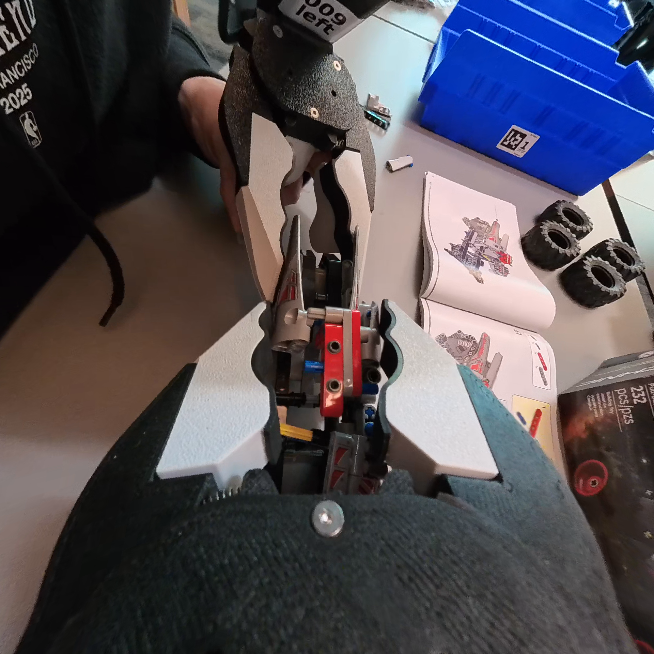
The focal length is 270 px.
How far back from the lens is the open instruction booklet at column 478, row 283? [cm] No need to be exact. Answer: 25 centimetres.
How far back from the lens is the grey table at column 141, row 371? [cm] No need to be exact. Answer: 18 centimetres.
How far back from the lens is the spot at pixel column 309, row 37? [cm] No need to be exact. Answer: 16 centimetres.
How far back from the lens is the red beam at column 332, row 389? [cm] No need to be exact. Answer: 11 centimetres.
